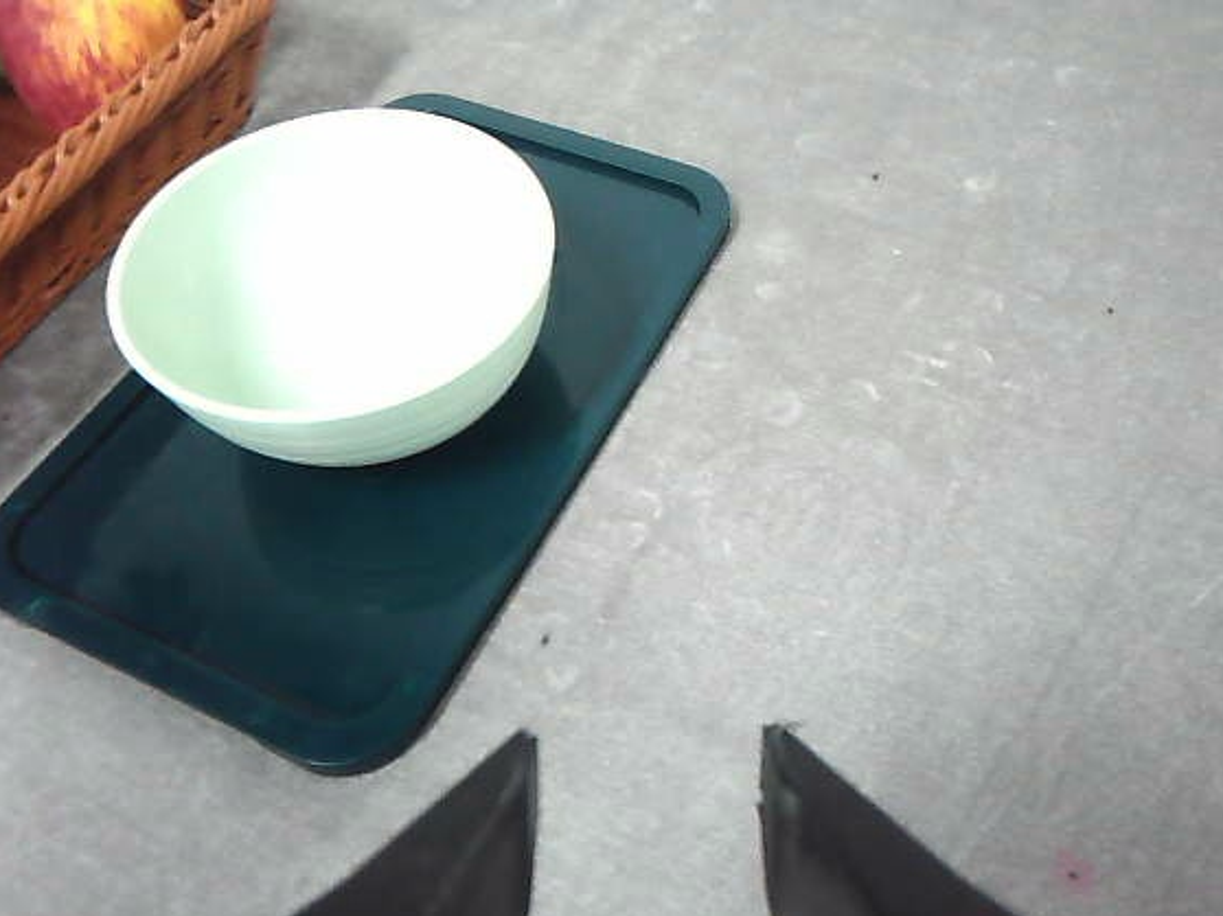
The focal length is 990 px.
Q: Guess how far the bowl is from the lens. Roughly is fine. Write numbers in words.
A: thirty-five centimetres
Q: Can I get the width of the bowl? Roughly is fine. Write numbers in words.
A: thirteen centimetres
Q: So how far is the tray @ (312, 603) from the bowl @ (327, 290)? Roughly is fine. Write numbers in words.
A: twelve centimetres
